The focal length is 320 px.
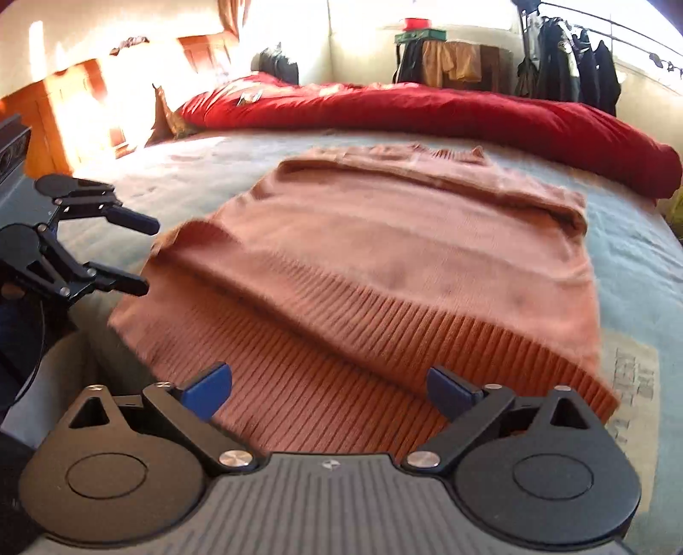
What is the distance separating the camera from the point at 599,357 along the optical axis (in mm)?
165

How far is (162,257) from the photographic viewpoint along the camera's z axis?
0.300m

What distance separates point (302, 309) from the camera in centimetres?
23.9

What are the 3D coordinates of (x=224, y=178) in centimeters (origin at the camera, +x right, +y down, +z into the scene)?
(-19.9, -21.6, 54.6)

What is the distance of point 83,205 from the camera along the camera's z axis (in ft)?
0.700

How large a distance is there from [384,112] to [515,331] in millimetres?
733

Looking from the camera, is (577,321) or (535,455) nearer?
(535,455)

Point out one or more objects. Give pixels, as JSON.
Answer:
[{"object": "wooden cabinet", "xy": [85, 110]}]

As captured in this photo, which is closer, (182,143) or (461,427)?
(461,427)

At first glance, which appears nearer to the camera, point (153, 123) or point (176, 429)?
point (176, 429)

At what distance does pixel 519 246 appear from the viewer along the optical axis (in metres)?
0.283

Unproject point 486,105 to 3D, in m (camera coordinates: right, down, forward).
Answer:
(0.373, -0.451, 0.595)

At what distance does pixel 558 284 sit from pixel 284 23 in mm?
2536

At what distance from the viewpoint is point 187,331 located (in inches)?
9.40

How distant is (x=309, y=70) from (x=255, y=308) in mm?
2602

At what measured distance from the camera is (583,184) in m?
0.453

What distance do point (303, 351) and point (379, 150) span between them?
1.510 ft

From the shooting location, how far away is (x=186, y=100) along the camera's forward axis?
1233 mm
